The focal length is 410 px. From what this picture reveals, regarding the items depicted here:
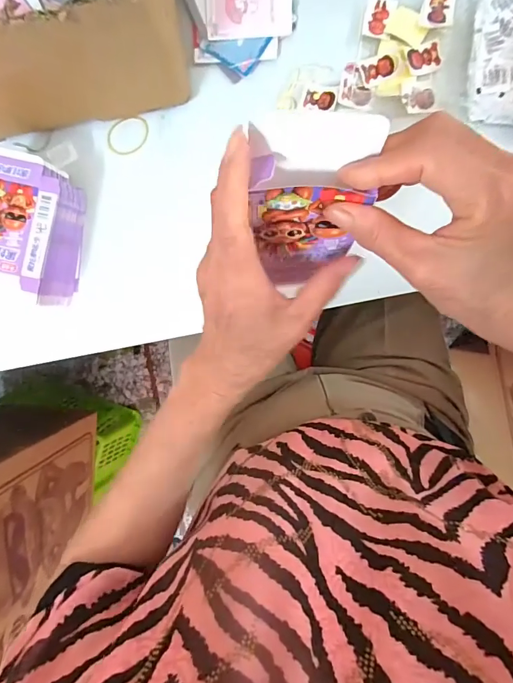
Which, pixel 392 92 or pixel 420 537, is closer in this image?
pixel 420 537

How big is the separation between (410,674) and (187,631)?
0.110 metres

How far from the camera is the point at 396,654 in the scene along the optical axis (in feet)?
0.674

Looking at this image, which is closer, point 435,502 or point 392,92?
point 435,502

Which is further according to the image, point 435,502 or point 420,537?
point 435,502

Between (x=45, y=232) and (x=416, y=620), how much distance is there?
1.402 ft

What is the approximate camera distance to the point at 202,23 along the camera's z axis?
42.1 centimetres

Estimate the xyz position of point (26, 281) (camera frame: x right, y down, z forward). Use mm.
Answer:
(-227, -60, 398)

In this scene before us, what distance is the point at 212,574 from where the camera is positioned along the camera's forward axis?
0.241m

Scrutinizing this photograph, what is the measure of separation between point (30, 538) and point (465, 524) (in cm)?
68.8

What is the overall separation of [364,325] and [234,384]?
336 millimetres

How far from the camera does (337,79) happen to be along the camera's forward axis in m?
0.421

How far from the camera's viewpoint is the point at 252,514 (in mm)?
273

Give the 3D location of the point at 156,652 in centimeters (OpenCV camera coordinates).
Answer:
(-5.3, 16.3, 21.9)

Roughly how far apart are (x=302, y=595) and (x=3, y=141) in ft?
1.702

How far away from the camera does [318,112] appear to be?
42.5 centimetres

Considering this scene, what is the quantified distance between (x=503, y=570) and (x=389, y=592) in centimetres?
6.1

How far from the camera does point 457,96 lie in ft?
1.369

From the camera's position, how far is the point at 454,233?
195 mm

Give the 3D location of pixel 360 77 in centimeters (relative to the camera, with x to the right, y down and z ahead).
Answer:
(10.8, -27.5, 42.1)

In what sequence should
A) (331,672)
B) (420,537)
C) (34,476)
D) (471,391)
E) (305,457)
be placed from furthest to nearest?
(471,391) → (34,476) → (305,457) → (420,537) → (331,672)

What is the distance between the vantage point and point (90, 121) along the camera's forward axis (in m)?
0.443

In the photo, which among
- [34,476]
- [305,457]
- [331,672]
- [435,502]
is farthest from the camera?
[34,476]
